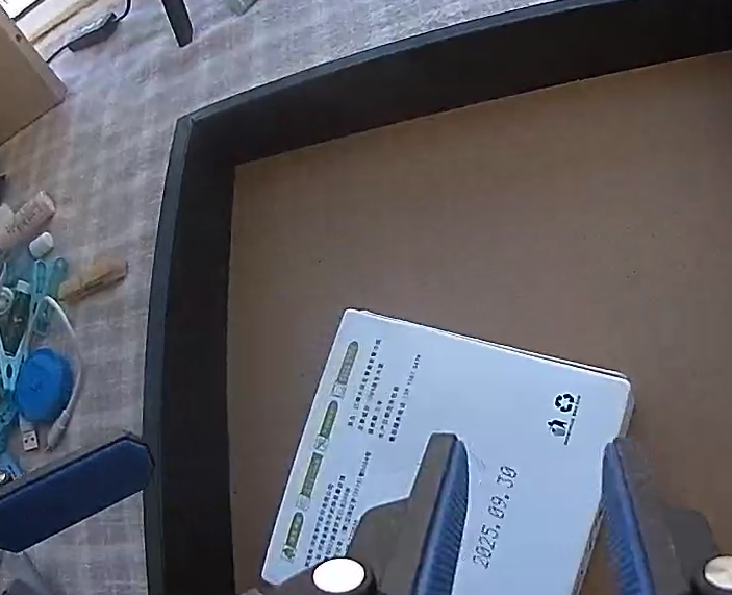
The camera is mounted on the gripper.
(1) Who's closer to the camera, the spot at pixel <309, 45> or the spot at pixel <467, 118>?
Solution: The spot at pixel <467, 118>.
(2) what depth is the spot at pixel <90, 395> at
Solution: 38.0 centimetres.
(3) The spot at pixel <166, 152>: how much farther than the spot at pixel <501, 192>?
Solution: 12.2 centimetres.
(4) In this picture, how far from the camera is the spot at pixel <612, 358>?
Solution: 25.1 centimetres.
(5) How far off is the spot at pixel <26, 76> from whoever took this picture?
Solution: 49.7 centimetres.
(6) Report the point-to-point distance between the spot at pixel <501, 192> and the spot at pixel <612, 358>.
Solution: 9.8 centimetres.
